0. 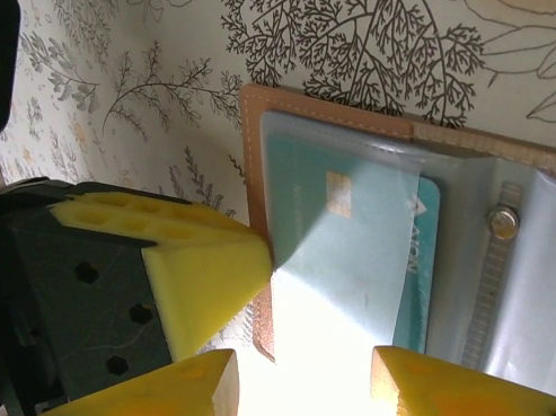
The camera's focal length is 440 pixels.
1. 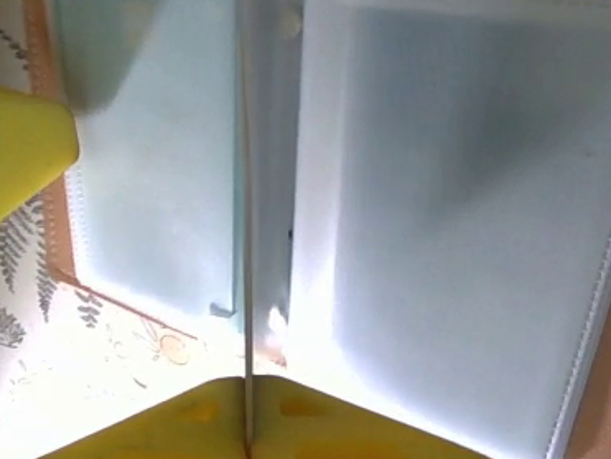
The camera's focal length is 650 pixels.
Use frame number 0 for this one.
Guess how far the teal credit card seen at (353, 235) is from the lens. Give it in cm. 11.2
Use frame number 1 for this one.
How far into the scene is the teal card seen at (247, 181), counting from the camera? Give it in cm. 13.5
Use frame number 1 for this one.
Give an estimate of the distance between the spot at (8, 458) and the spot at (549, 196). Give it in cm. 26.6
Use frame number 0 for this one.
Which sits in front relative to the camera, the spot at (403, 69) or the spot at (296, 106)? spot at (403, 69)
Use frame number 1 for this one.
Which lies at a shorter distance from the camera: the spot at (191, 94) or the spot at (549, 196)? spot at (549, 196)
